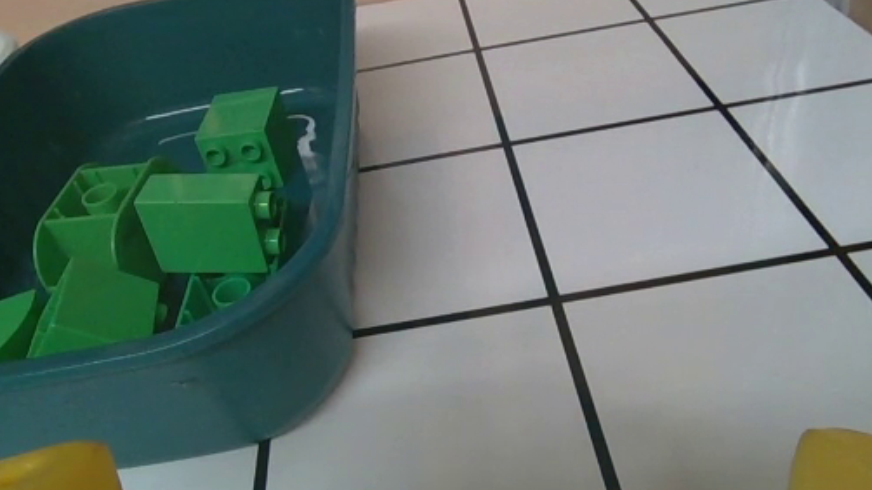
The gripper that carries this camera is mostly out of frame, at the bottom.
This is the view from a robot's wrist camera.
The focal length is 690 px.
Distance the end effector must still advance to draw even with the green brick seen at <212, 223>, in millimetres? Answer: Looks like 131 mm.
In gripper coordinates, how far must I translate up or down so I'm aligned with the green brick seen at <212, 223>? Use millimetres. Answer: For the arm to point straight at the green brick seen at <212, 223>, its up/down shift in gripper coordinates is 28 mm down.
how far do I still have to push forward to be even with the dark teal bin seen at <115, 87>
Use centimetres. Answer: Estimated 28.1 cm.
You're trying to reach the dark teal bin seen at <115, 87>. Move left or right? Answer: The answer is left.
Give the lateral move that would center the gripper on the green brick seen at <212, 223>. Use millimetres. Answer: 75 mm left to line up with the green brick seen at <212, 223>.
